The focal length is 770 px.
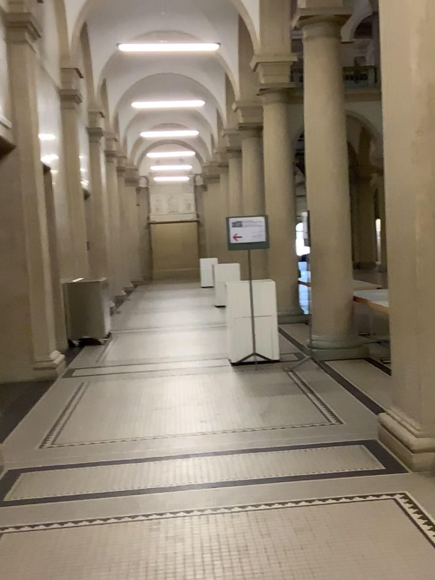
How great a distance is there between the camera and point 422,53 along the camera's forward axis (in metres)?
4.79

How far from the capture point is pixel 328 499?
436cm

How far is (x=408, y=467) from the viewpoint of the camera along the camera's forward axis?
4.77 metres

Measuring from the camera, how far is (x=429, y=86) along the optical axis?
478cm

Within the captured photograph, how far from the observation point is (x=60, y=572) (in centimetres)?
361

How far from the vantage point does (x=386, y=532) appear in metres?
3.83

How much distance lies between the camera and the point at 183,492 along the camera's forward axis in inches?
181
